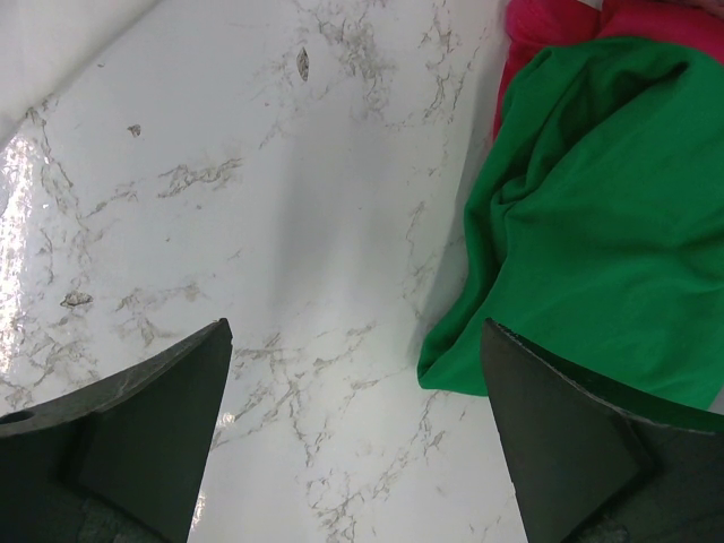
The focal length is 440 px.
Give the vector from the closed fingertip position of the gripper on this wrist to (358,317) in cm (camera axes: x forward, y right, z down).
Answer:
(9.4, 0.1, 0.4)

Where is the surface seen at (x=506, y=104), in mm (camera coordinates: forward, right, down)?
(218, 73, -83)

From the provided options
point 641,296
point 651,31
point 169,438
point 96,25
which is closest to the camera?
point 169,438

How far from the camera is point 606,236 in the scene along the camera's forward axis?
0.715 ft

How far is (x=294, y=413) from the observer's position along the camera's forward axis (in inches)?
9.69

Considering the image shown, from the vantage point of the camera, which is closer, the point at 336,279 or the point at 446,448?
the point at 336,279

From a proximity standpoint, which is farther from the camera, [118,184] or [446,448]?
[446,448]

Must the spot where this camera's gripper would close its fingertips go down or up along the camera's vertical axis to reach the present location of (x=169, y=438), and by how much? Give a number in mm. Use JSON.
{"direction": "down", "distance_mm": 18}

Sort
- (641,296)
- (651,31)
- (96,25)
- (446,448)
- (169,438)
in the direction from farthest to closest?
1. (446,448)
2. (641,296)
3. (651,31)
4. (96,25)
5. (169,438)

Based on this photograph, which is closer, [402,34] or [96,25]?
[96,25]

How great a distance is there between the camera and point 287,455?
0.251 m

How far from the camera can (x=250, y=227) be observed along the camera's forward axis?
0.707ft

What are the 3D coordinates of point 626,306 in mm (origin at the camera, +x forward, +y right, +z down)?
(228, 138, 17)

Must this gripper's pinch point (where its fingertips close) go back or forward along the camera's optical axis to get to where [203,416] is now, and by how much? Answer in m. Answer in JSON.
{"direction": "back", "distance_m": 0.027}

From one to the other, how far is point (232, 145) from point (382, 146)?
0.242 ft

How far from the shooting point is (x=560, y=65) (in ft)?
0.643

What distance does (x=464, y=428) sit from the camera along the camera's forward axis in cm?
28.2

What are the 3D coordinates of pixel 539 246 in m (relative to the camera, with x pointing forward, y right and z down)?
(0.203, 0.083, -0.012)

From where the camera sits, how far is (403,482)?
0.279 m

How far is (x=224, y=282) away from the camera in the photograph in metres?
0.218

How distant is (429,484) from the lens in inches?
11.24

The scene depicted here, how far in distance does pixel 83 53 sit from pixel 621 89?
22.6 centimetres

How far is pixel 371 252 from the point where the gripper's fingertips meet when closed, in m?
0.093

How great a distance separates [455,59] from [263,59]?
0.317 ft

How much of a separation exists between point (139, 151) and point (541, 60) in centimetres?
18.6

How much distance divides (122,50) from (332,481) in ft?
0.810

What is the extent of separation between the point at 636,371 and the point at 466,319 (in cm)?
11.3
